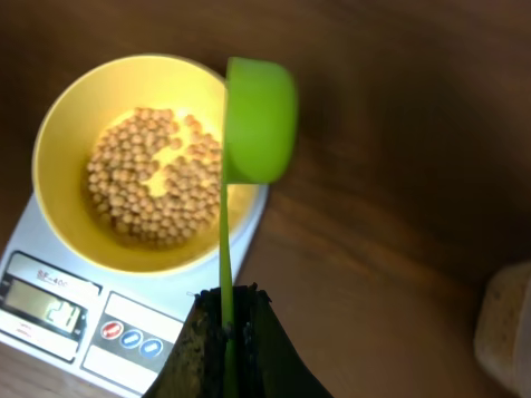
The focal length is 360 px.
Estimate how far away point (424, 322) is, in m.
0.258
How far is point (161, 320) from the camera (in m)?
0.238
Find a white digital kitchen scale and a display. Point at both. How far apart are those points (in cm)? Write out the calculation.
White digital kitchen scale: pixel (93, 318), depth ≈ 24.1 cm
Display: pixel (42, 306), depth ≈ 24.3 cm
Offset in the image plane ≈ 3.6 cm
Depth offset = 24.3 − 24.1 = 0.2 cm
Straight-line distance = √(offset in the image plane² + depth offset²) = √(3.6² + 0.2²) = 3.6 cm
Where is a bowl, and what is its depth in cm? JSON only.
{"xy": [154, 81], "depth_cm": 21.3}
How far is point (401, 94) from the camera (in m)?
0.287
